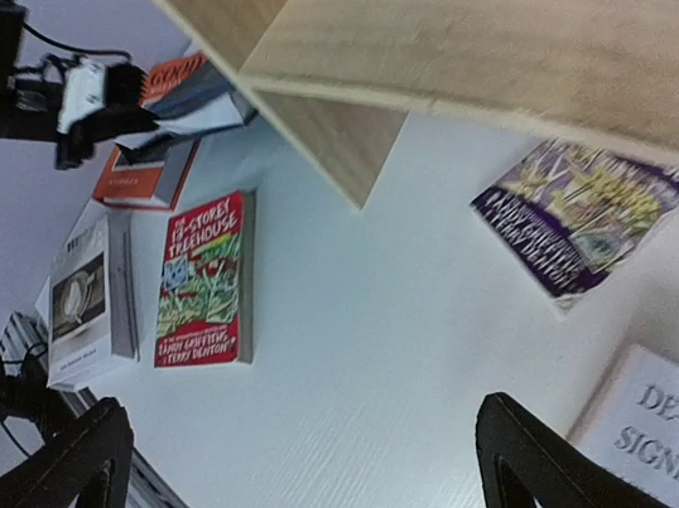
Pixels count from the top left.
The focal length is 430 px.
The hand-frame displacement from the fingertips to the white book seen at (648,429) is 23.0 centimeters to the right, 13.5 centimeters down and 5.1 centimeters forward.
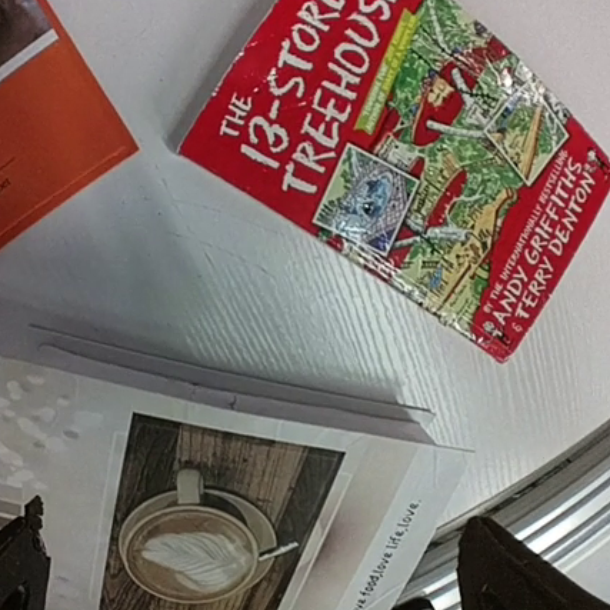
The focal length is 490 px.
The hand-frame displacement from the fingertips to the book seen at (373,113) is 5.1 centimeters to the right, 7.8 centimeters up and 15.2 centimeters forward.
